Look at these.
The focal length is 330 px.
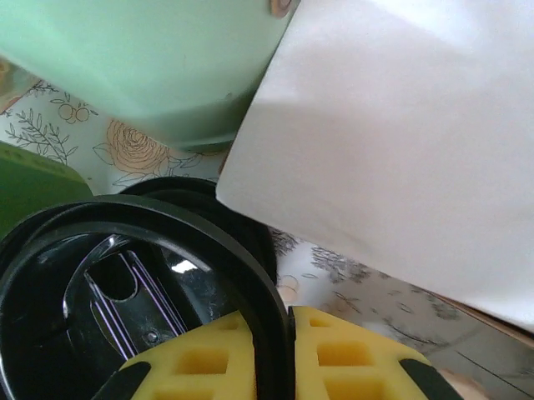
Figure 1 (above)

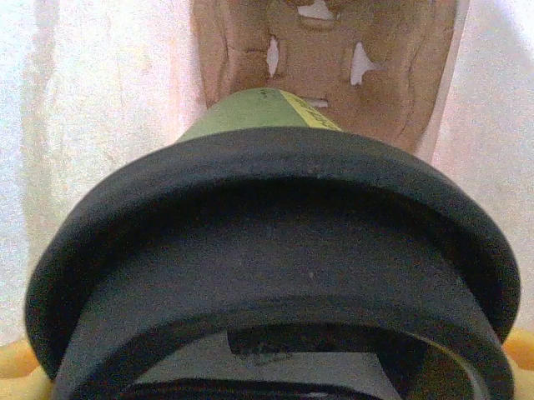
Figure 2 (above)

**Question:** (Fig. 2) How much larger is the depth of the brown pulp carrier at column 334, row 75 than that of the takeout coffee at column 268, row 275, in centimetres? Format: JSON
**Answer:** {"value_cm": 13.1}

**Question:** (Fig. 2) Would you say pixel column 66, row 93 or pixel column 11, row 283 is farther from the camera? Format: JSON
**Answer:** {"value": "pixel column 11, row 283"}

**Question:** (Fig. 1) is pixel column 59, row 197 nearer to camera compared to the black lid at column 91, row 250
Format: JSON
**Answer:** {"value": false}

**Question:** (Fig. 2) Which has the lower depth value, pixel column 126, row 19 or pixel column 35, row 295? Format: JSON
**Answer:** {"value": "pixel column 35, row 295"}

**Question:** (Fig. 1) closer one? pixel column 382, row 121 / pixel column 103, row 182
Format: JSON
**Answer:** {"value": "pixel column 382, row 121"}

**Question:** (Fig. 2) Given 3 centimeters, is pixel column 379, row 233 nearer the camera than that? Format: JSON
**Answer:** {"value": false}

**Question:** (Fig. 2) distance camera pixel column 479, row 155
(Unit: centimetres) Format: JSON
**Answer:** {"value_cm": 20.1}

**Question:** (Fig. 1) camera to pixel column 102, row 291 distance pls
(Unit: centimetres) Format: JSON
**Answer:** {"value_cm": 11.1}

